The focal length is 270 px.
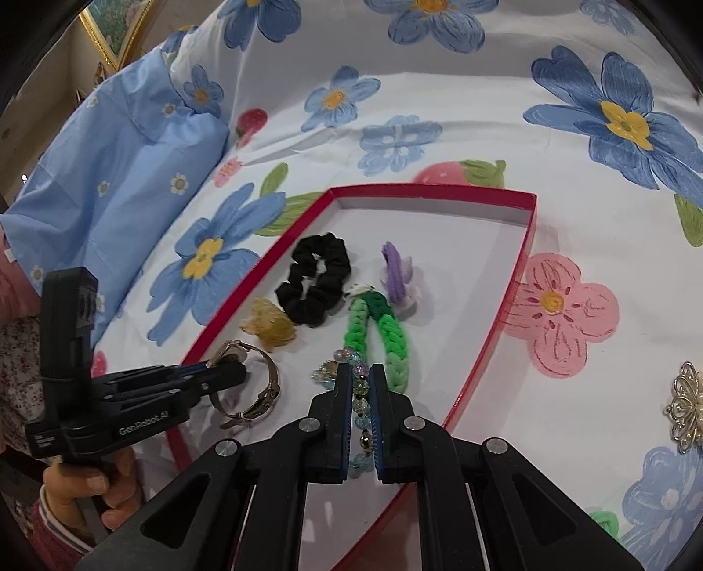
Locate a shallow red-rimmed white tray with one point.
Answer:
[519,281]

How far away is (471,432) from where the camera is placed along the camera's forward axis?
11.3 centimetres

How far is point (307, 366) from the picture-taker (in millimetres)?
181

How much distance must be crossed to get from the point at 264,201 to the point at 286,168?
7.3 cm

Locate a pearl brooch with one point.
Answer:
(686, 404)

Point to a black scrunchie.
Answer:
(317, 281)

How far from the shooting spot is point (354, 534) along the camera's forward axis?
10.0 centimetres

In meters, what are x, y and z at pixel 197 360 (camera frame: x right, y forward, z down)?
(-0.149, 0.217, 0.055)

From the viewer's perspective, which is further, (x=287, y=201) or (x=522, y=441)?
(x=287, y=201)

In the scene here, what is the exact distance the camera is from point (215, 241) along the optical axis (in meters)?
0.35

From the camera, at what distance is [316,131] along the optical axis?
35.6 centimetres

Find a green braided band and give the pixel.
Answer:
(387, 338)

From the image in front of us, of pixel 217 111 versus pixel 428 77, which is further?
pixel 217 111

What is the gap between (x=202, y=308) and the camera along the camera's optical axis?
0.27m

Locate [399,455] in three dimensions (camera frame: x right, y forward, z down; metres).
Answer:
(0.012, 0.069, 0.045)

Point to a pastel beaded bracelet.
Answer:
(358, 387)

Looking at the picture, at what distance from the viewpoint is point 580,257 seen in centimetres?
13.1

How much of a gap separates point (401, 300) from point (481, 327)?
51 millimetres

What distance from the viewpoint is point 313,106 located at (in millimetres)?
368

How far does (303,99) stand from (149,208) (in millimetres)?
392

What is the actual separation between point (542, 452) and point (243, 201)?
448mm

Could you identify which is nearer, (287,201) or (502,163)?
(502,163)

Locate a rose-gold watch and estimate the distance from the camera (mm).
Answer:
(246, 382), 194 mm
